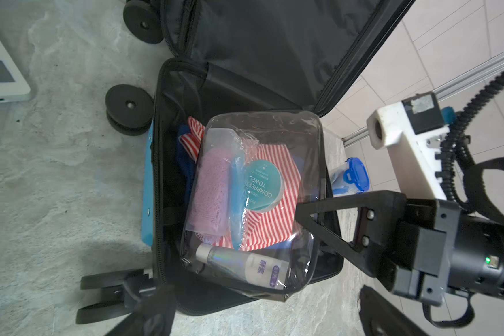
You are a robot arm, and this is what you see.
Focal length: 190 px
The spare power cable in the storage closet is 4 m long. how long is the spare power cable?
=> 4 m
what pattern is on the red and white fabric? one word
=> Striped
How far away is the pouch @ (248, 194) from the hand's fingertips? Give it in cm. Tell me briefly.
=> roughly 11.6 cm
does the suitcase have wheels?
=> Yes, it has black wheels.
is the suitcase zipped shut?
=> No, it's lying open.
